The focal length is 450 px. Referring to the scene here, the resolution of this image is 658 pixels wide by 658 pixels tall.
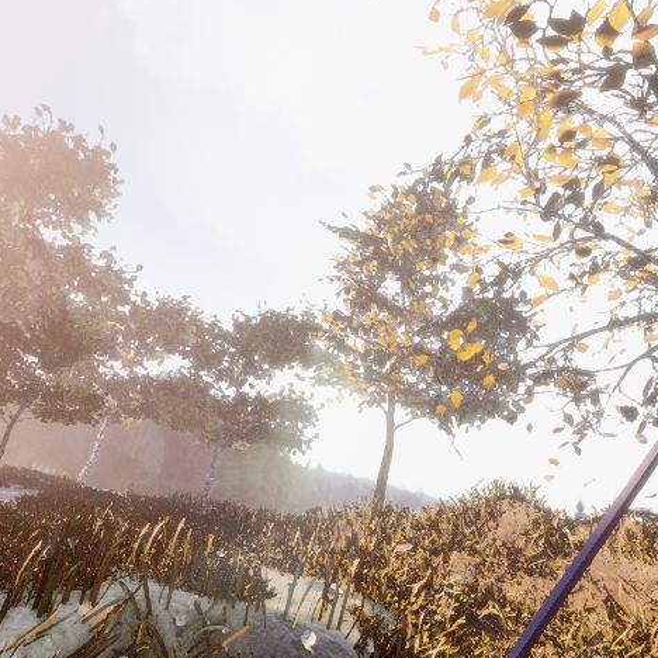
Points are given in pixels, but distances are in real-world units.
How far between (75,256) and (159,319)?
14604 mm

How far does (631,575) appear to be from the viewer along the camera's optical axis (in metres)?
14.5

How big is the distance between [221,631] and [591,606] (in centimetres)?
1250

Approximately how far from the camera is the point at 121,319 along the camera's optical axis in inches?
1757

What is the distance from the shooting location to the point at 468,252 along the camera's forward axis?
66.3ft

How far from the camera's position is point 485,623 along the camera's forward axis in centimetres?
1482

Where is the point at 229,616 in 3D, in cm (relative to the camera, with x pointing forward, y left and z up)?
(850, 191, -549)

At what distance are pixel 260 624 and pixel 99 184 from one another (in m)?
39.1

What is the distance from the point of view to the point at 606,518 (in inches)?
194

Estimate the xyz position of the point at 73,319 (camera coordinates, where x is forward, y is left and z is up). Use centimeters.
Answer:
(2407, 1401, 49)

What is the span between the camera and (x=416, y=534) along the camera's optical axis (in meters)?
21.2

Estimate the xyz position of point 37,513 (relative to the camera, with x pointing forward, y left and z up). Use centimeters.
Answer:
(1397, 933, -590)

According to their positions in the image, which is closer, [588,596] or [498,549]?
[588,596]

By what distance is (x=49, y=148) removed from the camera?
118 feet

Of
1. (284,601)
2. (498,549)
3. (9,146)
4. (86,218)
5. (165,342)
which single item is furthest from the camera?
(165,342)

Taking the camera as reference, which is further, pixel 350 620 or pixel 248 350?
pixel 248 350

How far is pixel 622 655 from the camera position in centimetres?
1199

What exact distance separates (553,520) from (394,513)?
287 inches

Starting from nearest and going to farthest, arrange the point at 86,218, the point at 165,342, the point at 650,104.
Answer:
the point at 650,104, the point at 86,218, the point at 165,342

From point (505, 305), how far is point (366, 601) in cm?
3068

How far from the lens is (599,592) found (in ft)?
48.4

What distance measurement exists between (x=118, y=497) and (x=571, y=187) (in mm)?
25326

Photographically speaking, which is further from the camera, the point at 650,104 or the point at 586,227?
the point at 586,227
